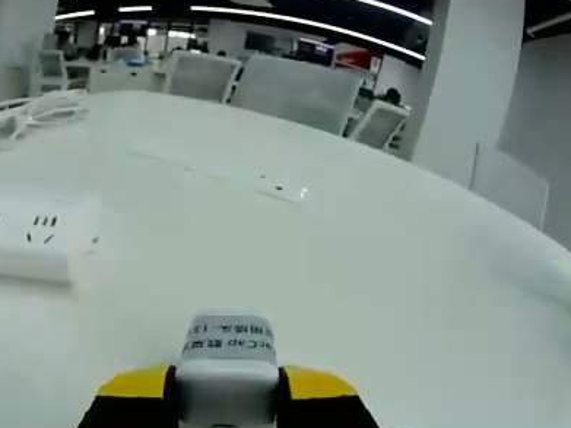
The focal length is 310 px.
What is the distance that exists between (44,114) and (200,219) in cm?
41.1

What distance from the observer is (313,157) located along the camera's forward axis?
577 mm

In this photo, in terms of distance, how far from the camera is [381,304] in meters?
0.228

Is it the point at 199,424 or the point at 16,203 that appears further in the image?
the point at 16,203

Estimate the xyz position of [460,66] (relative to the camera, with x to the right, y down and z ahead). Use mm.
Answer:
(1380, -1116, 1891)

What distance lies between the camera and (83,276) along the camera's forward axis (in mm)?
163

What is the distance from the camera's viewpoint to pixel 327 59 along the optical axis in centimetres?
442.3

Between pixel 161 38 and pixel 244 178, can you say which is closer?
pixel 244 178

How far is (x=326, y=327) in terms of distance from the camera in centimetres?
19.0

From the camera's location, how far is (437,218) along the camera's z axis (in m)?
0.474

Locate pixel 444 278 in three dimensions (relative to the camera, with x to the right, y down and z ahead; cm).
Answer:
(17.4, 6.4, 29.7)

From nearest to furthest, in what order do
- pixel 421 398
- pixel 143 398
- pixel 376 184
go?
pixel 143 398
pixel 421 398
pixel 376 184

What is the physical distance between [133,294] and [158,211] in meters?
0.110

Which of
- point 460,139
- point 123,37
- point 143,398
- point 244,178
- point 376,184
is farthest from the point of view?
point 123,37

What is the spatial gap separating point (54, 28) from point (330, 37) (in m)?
4.228

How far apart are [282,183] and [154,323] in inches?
10.94

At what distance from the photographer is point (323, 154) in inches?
24.58

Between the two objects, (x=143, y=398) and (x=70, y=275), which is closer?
(x=143, y=398)

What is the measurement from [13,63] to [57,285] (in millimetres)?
4673

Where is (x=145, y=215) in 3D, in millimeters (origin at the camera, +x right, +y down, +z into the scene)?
(-119, 0, 246)

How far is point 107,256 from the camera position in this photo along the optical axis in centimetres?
18.7

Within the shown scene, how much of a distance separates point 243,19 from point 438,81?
358.1 centimetres

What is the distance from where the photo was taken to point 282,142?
620 millimetres
